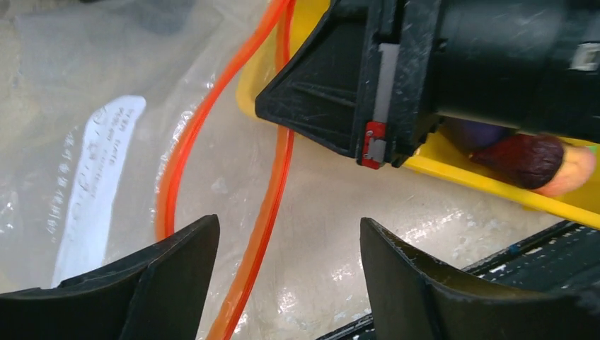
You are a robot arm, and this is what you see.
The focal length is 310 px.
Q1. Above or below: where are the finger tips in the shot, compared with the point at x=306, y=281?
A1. above

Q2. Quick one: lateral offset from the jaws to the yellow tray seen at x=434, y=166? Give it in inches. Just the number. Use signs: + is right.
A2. 4.7

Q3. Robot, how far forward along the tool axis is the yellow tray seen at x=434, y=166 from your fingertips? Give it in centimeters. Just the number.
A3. 9.7

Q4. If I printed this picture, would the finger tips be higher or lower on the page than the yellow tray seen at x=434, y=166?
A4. lower

